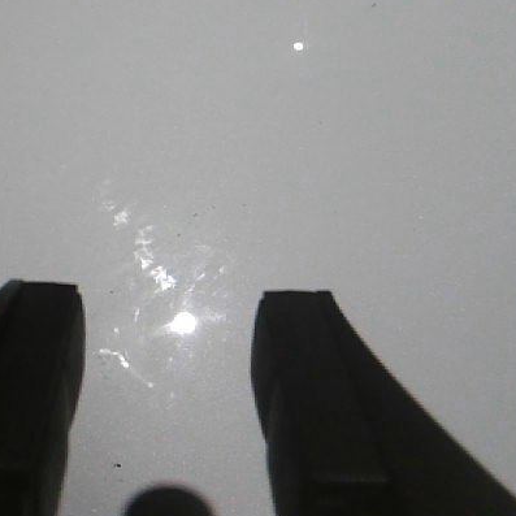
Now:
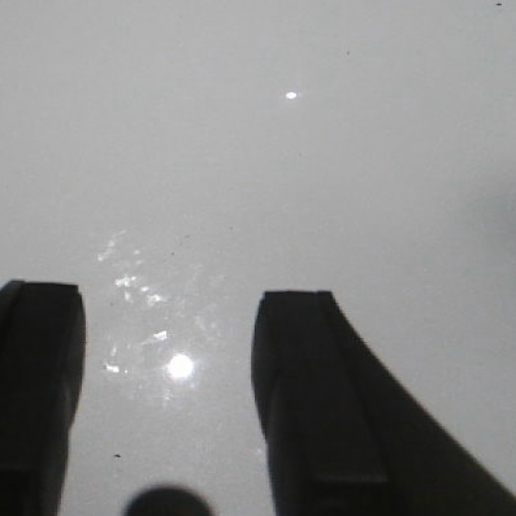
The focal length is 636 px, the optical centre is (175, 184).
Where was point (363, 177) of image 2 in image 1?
[385, 150]
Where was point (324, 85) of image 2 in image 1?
[343, 44]
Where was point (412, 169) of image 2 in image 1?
[439, 141]
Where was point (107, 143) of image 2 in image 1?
[107, 108]
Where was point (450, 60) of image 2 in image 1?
[482, 17]
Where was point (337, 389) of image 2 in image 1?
on the gripper
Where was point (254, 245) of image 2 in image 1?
[266, 225]
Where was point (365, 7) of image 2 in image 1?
out of view
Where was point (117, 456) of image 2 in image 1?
[118, 460]
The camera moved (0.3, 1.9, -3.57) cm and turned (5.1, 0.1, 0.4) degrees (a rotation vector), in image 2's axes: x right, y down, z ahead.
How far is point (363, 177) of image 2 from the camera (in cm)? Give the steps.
In image 1: (385, 150)
Lens distortion: small
Without the rotation = (385, 150) rotated by (-5.1, -0.1, -0.4) degrees = (384, 205)
Parallax in y = 205 - 177 = 28 px
Pixels from centre = 205 - 184 = 21 px
Depth = (focal length * move down - pixels from centre * move ahead) / parallax = (636 * 1.9 - 21 * (-3.57)) / 28 = (1208.4 - (-74.97)) / 28 = 1283.37 / 28 = 45.8 cm
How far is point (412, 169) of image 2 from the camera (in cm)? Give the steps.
In image 1: (439, 141)
Lens distortion: small
Without the rotation = (439, 141) rotated by (-5.1, -0.1, -0.4) degrees = (437, 196)
Parallax in y = 196 - 169 = 27 px
Pixels from centre = 196 - 184 = 12 px
Depth = (focal length * move down - pixels from centre * move ahead) / parallax = (636 * 1.9 - 12 * (-3.57)) / 27 = (1208.4 - (-42.84)) / 27 = 1251.24 / 27 = 46.3 cm
